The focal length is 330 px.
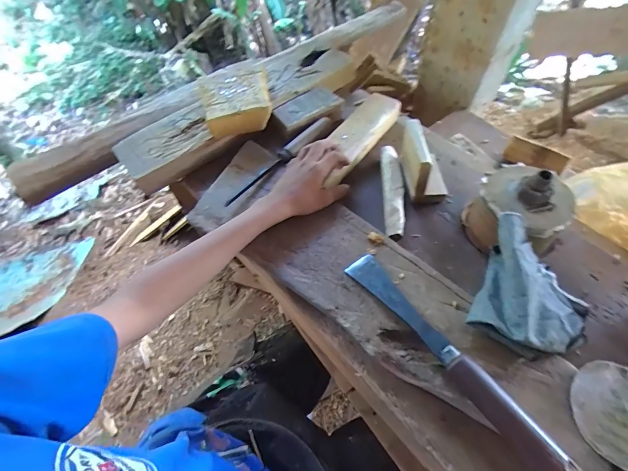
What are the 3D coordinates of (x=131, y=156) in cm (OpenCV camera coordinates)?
(-29.5, -12.8, 52.9)

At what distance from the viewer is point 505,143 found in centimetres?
66.2

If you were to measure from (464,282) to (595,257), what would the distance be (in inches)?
6.85

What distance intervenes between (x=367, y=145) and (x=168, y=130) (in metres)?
0.34

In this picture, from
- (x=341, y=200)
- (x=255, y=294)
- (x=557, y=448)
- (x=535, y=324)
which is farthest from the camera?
(x=255, y=294)

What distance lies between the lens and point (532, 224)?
0.37m

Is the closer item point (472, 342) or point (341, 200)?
point (472, 342)

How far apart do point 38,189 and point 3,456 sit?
49.6 cm

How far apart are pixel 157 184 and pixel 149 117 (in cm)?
14.0

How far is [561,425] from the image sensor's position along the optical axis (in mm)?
304

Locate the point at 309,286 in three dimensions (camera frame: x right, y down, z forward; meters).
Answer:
(-0.006, 0.062, 0.394)

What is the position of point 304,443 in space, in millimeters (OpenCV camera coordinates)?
(-11, 238, 375)

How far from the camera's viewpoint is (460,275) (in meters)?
0.42

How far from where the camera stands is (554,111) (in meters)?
1.96

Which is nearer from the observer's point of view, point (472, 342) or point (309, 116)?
point (472, 342)

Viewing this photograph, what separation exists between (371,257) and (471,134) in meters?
0.45

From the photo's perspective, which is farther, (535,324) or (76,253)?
(76,253)

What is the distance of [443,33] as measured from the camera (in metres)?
0.69

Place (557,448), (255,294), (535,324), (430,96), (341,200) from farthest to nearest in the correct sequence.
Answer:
(255,294)
(430,96)
(341,200)
(535,324)
(557,448)

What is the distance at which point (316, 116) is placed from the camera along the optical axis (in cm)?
55.7

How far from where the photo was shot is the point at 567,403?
31.1 cm

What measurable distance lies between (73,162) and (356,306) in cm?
50.5

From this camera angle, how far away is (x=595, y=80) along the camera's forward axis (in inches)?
70.50
